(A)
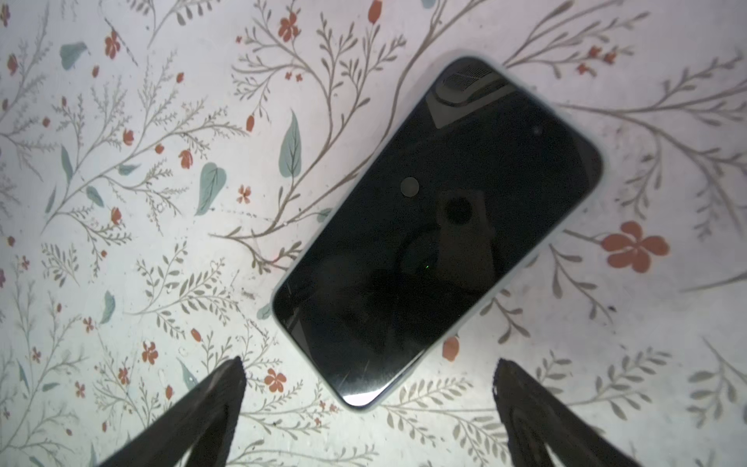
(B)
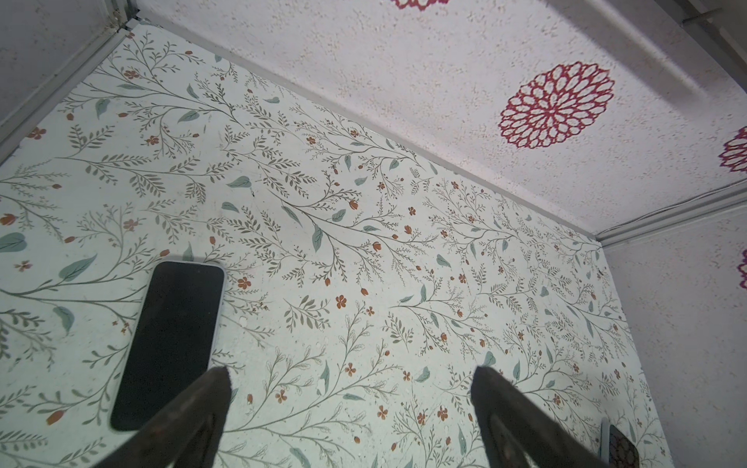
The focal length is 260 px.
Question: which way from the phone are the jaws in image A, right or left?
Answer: left

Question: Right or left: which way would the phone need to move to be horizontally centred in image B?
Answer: right

